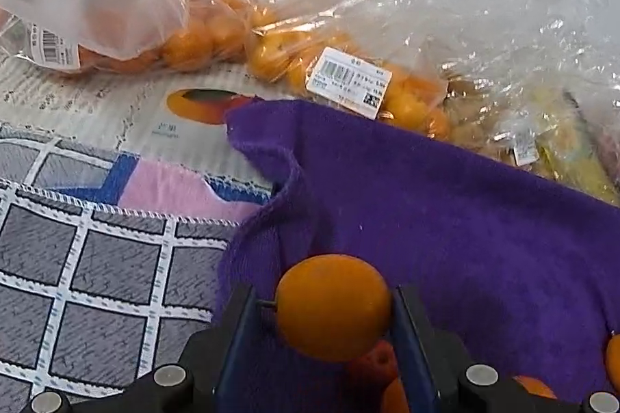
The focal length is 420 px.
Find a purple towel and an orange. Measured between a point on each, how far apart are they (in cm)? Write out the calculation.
Purple towel: pixel (523, 264), depth ≈ 25.9 cm
Orange: pixel (332, 299), depth ≈ 10.6 cm
Difference across the image ≈ 13.4 cm
Depth difference = 25.9 − 10.6 = 15.3 cm
Total distance = √(difference across the image² + depth difference²) = √(13.4² + 15.3²) = 20.3 cm
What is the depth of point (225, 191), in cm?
22.2
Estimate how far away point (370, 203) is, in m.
0.247
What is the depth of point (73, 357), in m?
0.134
